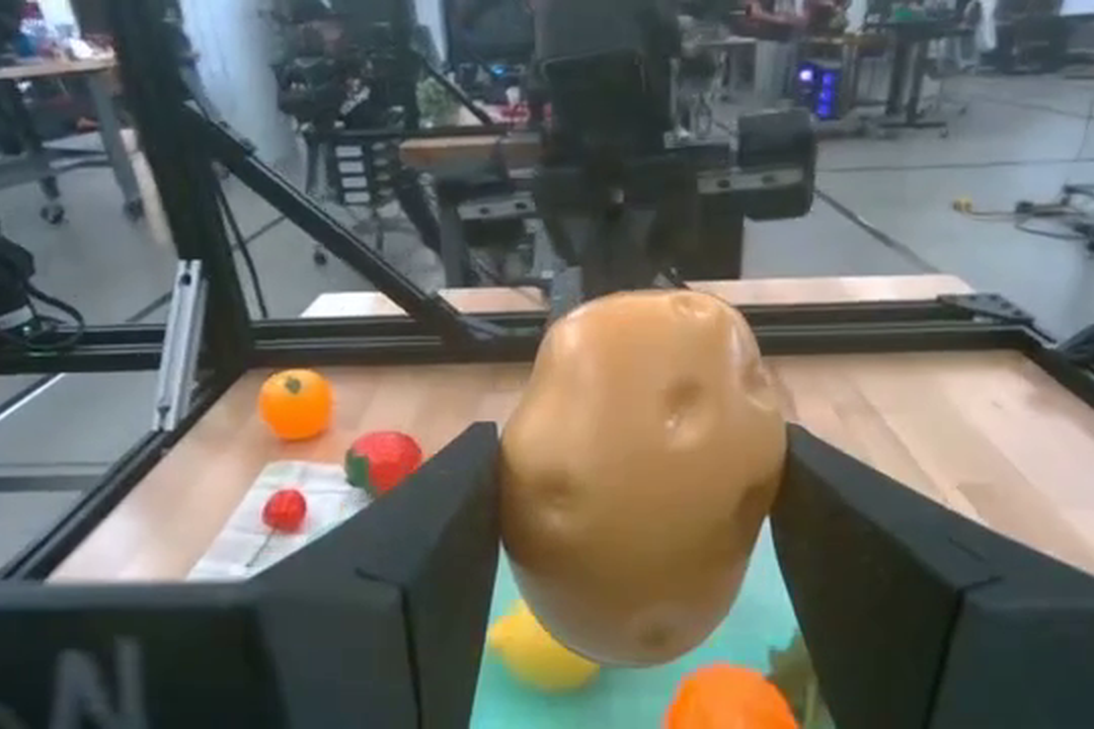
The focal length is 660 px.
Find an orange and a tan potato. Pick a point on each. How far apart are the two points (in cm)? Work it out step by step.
Orange: pixel (726, 697), depth ≈ 25.4 cm
Tan potato: pixel (641, 446), depth ≈ 9.0 cm
Offset across the image ≈ 13.0 cm
Depth offset = 25.4 - 9.0 = 16.4 cm
Straight-line distance = sqrt(offset across the image^2 + depth offset^2) = sqrt(13.0^2 + 16.4^2) = 20.9 cm
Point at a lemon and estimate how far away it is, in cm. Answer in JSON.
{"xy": [548, 667], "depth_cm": 28.5}
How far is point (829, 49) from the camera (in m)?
4.957
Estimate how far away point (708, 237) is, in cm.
32.2
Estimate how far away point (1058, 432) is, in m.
0.470
